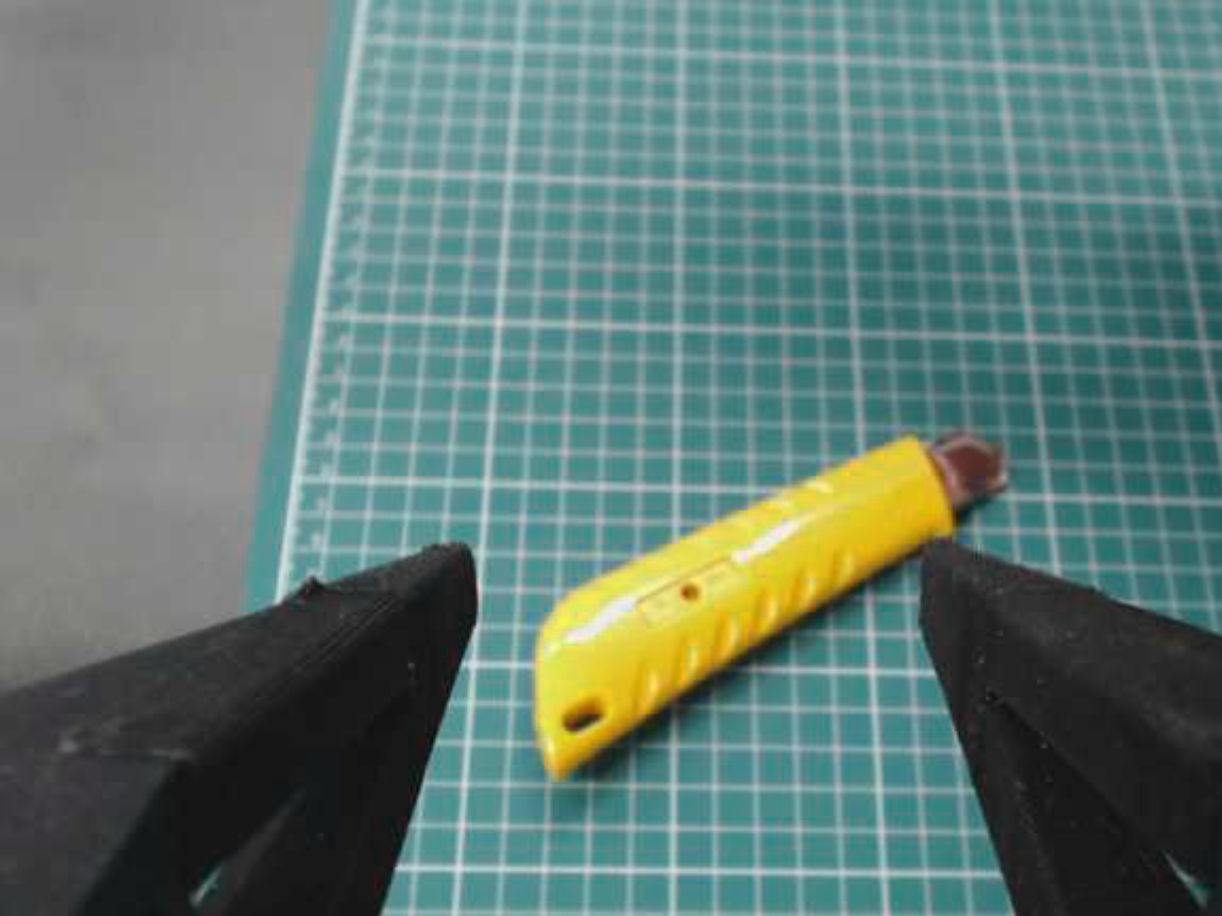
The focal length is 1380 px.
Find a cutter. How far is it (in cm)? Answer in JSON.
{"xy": [747, 594], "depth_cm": 32.3}
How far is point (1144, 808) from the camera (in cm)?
10.2
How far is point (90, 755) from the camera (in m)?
0.083
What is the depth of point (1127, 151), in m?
0.401
